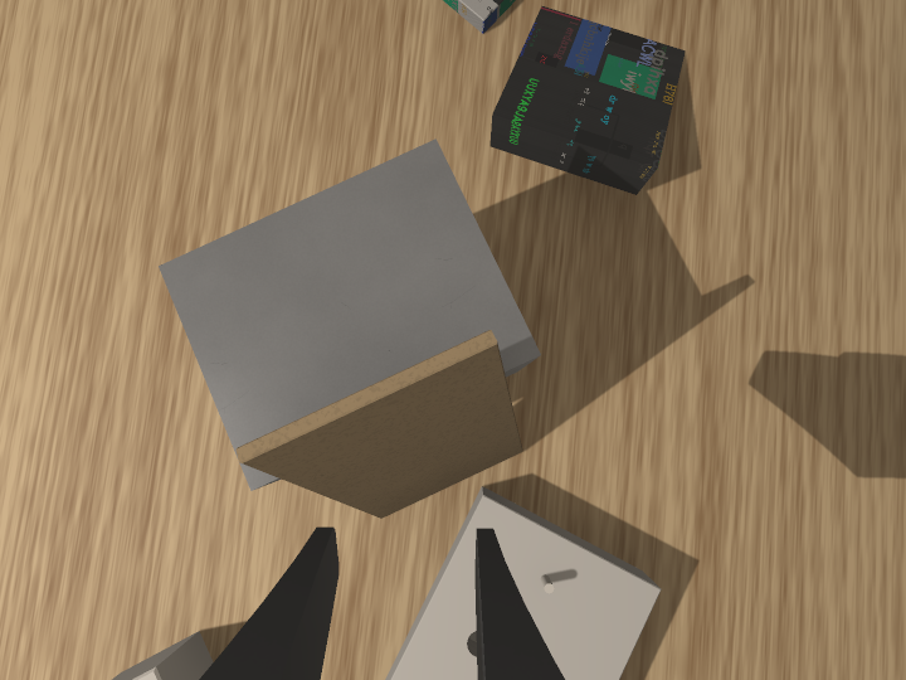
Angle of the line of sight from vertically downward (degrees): 7
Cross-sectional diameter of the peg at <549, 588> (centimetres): 0.4
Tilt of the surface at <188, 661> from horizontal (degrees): 90
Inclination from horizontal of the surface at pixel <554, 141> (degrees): 89
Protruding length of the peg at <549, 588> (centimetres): 1.4
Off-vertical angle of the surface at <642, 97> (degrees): 68
